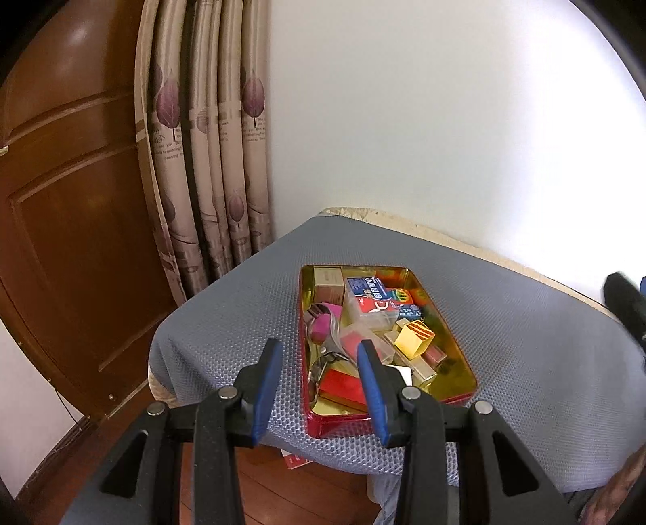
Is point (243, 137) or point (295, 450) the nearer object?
point (295, 450)

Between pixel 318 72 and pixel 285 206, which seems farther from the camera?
pixel 285 206

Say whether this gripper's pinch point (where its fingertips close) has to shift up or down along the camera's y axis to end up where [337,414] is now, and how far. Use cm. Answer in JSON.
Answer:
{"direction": "down", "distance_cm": 11.7}

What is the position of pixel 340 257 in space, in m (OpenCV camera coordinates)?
(0.044, -0.043, 0.532)

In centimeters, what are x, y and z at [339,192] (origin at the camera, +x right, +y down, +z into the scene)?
(6.6, -27.4, 77.4)

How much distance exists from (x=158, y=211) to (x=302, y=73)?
603mm

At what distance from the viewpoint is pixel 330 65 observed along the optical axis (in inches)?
21.31

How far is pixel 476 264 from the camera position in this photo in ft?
1.783

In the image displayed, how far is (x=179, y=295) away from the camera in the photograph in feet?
2.484

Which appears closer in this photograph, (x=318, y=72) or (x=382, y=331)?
(x=382, y=331)

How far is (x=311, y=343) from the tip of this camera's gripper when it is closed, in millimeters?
208

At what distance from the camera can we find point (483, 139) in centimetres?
45.3

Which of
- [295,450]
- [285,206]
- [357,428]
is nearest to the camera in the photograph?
[357,428]

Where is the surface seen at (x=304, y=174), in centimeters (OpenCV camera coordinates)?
(-5.2, -35.1, 80.4)

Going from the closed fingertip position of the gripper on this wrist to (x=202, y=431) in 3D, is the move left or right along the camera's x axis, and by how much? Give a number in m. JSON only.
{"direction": "left", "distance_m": 0.034}

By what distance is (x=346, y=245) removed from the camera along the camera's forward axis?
0.573 meters

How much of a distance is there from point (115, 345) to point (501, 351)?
1115 millimetres

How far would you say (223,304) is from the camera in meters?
0.396

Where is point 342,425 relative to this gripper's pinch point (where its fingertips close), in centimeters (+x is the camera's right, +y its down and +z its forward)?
(2.2, 10.6, 7.7)

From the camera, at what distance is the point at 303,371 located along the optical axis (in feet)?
0.801

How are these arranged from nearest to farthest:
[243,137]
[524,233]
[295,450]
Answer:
[295,450] < [524,233] < [243,137]

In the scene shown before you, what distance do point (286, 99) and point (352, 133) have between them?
269 mm

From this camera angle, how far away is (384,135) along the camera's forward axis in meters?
0.600

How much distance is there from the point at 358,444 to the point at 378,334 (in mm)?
160

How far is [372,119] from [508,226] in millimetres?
487

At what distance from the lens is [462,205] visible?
0.592 metres

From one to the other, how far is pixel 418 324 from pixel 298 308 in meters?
0.188
